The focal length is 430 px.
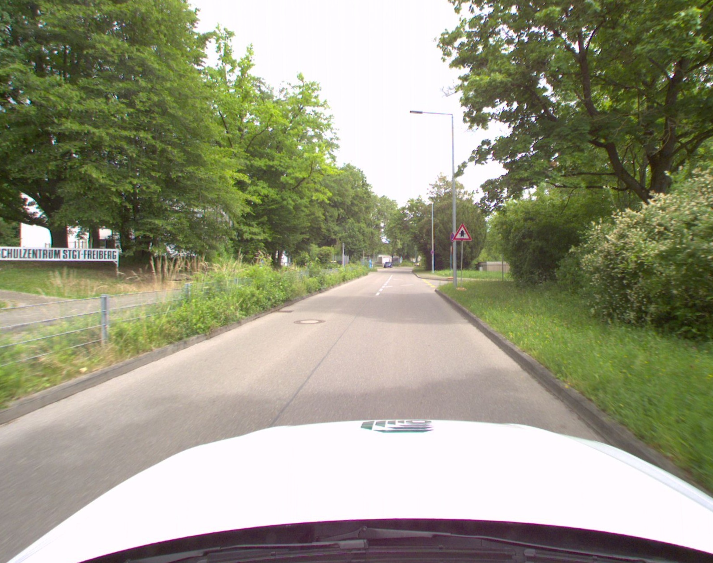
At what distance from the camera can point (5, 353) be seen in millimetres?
5161

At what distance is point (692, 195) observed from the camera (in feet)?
22.2

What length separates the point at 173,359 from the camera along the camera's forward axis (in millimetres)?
6988

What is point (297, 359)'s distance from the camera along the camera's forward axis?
682 centimetres

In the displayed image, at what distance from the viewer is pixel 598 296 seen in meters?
8.53

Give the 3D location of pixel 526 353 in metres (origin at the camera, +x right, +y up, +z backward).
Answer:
(2.56, -1.05, -6.35)

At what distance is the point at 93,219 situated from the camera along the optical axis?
1726cm

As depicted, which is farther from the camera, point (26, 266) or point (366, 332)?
point (26, 266)

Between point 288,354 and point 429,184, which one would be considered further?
point 429,184

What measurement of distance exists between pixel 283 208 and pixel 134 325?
91.4ft

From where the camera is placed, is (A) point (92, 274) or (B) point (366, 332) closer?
(B) point (366, 332)

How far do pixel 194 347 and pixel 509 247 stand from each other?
15499mm

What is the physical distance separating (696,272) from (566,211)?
1351cm

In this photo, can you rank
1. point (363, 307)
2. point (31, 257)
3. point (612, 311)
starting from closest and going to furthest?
point (612, 311), point (363, 307), point (31, 257)

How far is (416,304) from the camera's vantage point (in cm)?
1481

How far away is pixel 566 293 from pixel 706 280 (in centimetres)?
689

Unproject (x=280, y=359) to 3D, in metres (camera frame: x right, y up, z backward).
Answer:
(-1.13, -1.18, -6.86)

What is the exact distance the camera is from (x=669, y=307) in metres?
7.05

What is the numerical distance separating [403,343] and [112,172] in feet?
48.3

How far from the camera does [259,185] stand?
112 feet

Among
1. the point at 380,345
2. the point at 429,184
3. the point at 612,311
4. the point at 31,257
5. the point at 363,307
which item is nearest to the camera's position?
the point at 380,345

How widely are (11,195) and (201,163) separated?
12557mm

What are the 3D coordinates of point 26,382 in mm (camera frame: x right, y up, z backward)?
(-3481, -1041, -4973)
